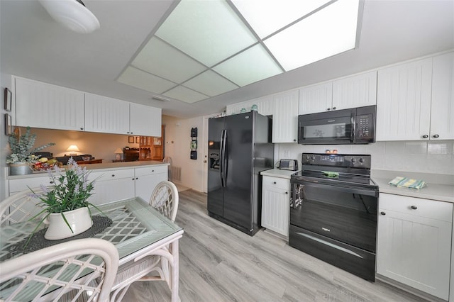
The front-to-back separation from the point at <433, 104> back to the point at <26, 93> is 0.51 meters.
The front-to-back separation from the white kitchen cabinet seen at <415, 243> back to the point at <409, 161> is 0.36 meters.
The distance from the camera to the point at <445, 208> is 1.21 meters.
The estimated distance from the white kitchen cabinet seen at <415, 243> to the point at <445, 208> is 0.32 meters.
